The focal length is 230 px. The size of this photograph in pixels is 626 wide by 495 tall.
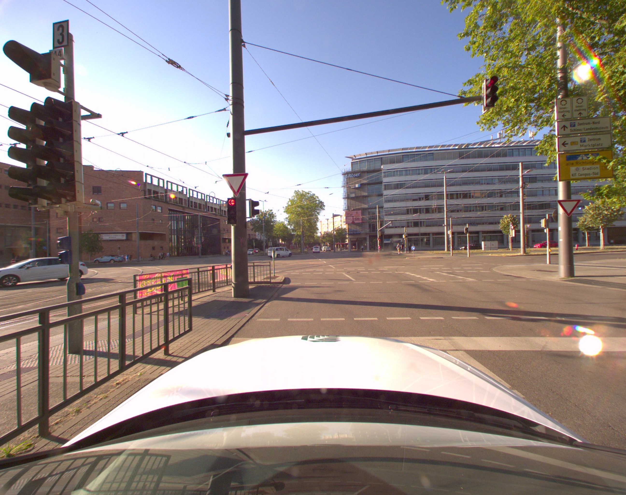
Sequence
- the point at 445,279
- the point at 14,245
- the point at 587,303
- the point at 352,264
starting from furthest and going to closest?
the point at 14,245
the point at 352,264
the point at 445,279
the point at 587,303

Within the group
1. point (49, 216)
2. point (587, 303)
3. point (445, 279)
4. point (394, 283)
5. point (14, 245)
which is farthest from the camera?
point (49, 216)

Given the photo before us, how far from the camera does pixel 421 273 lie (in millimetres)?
13076

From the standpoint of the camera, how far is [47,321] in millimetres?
5725

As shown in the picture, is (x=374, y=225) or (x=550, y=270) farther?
(x=374, y=225)

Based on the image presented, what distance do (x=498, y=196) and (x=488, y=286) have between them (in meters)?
63.3

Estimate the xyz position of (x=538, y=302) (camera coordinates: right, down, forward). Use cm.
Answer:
(589, 147, 623)

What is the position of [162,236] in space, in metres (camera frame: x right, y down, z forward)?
(-39.47, -2.27, 59.87)

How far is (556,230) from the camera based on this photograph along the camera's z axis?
5738cm

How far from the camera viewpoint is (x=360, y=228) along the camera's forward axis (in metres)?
63.3

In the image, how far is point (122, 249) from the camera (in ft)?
172

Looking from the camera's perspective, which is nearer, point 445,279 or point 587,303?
point 587,303

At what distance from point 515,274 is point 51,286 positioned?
79.8 ft

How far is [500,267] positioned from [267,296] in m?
15.9

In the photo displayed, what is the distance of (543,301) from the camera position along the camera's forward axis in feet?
20.5

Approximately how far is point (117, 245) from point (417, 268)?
207ft

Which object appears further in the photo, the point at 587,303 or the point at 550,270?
the point at 550,270

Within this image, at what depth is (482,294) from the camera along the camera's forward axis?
285 inches

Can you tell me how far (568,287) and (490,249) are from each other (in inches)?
1507

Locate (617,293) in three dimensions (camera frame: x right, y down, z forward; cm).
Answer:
(898, 141, 701)

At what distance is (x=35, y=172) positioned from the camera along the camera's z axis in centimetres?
327

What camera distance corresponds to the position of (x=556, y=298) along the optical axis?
22.2 ft

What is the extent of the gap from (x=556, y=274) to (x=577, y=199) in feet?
11.2
